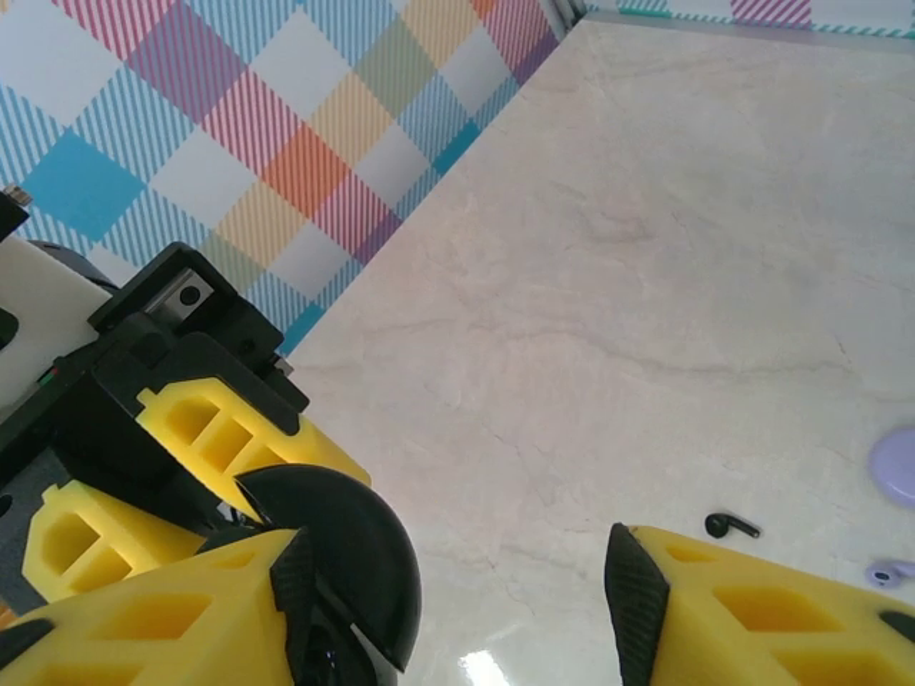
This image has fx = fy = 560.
pointing at the lavender earbud at (889,575): required horizontal and vertical move
A rough figure will do.
0.25 meters right and 0.19 meters down.
What about the black earbud at (729,520), within 0.2 meters of the jaw tips?
No.
Question for the scene: gripper goes 0.08 meters ahead in its facing direction — is the lavender earbud at (889,575) still beyond it?
Yes.
